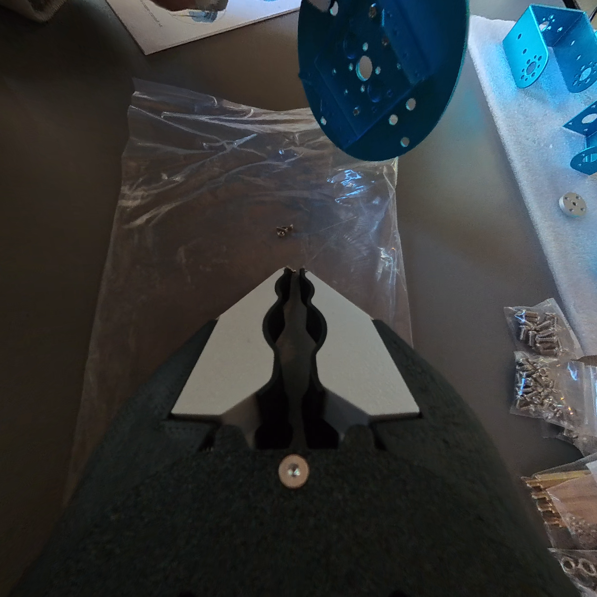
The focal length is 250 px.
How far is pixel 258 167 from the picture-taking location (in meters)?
0.168

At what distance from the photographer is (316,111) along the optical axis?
0.462ft

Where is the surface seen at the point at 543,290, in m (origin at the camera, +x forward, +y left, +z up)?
(0.177, -0.174, 0.006)

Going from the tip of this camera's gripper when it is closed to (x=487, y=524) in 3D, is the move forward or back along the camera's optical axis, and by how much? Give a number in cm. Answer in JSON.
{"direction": "back", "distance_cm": 10.9}

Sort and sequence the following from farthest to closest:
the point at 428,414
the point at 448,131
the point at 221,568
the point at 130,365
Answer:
the point at 448,131 > the point at 130,365 > the point at 428,414 > the point at 221,568

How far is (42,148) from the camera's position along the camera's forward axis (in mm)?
151

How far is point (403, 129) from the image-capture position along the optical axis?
0.384 ft

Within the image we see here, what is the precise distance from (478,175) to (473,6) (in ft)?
0.662

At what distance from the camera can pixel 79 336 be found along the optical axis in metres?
0.129

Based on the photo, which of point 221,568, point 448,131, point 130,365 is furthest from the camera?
point 448,131

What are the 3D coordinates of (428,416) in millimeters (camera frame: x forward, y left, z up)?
(63, -33, -30)

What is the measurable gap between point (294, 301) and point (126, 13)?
9.74 inches

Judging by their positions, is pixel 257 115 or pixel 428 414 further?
pixel 257 115

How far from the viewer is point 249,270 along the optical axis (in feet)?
0.494

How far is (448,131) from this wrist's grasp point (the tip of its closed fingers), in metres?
0.177

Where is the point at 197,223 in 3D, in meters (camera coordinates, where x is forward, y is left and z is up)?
(0.153, 0.061, 0.046)

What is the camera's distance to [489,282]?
17.3 centimetres

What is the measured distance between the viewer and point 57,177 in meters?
0.147

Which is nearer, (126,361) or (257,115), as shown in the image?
(126,361)

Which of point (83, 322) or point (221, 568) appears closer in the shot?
point (221, 568)

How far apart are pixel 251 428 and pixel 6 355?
0.140 meters

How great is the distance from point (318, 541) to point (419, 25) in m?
0.152

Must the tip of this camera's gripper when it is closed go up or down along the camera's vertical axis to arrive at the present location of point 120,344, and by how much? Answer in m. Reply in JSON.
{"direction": "down", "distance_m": 0.039}

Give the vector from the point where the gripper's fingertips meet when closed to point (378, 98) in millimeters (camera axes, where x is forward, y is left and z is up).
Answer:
(-37, -38, 77)

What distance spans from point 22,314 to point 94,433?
0.235 feet

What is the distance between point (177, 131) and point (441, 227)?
19.3 centimetres

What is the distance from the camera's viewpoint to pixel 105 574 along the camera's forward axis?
0.038m
